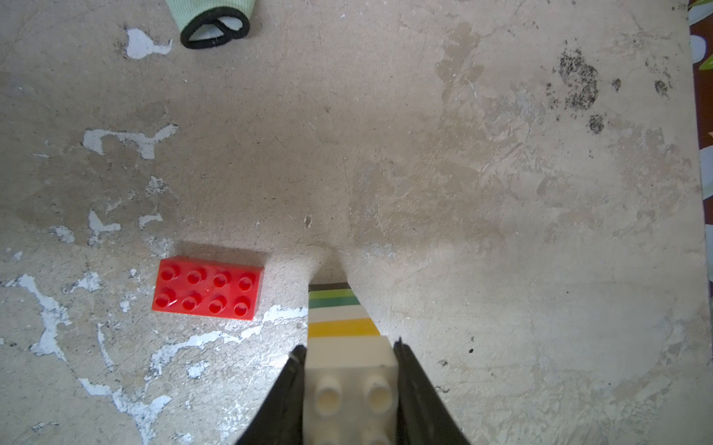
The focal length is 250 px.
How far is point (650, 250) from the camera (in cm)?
25.9
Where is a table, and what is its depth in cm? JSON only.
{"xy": [502, 193], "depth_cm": 23.1}
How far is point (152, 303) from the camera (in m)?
0.179
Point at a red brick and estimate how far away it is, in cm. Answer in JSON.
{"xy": [208, 288], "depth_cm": 16.8}
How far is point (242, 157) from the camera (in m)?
0.192
